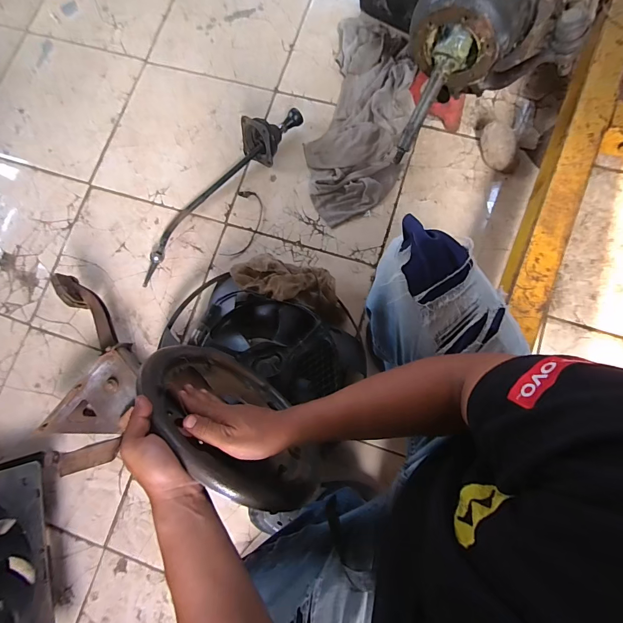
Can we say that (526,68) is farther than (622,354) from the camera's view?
No

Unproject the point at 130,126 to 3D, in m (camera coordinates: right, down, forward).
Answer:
(-0.482, -0.494, 0.911)

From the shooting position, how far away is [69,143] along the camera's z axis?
91.5cm

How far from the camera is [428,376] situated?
342 millimetres

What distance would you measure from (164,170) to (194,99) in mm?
211

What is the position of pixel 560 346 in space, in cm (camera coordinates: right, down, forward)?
(55.0, 7.7, 75.4)

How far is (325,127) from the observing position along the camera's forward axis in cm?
89.1

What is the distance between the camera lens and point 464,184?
2.803 feet

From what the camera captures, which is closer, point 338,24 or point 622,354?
point 622,354

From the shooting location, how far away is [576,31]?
489 mm

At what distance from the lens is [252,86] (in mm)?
921

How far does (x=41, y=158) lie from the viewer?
35.64 inches

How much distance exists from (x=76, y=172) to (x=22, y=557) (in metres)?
0.906

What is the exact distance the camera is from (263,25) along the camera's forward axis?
945mm

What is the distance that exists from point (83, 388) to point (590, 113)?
1183 millimetres

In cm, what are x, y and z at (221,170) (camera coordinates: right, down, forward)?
(-23.4, -36.7, 89.1)

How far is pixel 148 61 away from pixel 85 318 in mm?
724

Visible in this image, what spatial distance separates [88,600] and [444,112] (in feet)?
4.404

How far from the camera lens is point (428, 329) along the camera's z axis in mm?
427

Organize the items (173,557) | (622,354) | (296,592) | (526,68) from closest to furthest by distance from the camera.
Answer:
(173,557) < (296,592) < (526,68) < (622,354)

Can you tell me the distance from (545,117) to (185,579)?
3.775 feet

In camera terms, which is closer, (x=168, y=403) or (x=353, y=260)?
(x=168, y=403)

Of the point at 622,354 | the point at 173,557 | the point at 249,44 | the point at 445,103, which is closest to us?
the point at 173,557
